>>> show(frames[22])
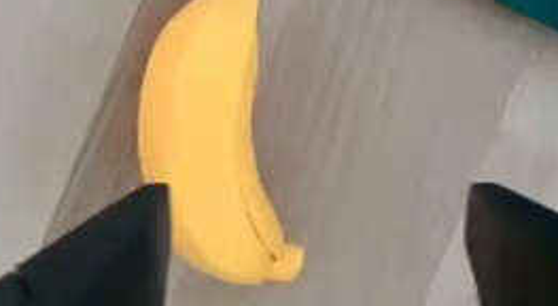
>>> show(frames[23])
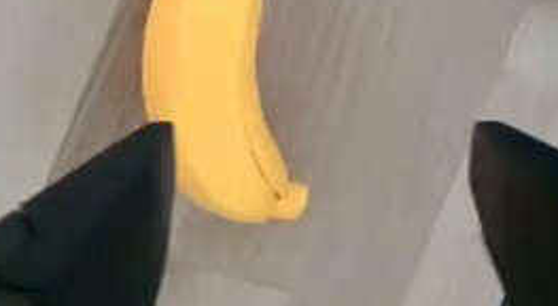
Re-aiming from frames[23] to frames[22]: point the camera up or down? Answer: up
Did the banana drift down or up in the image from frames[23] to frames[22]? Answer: down
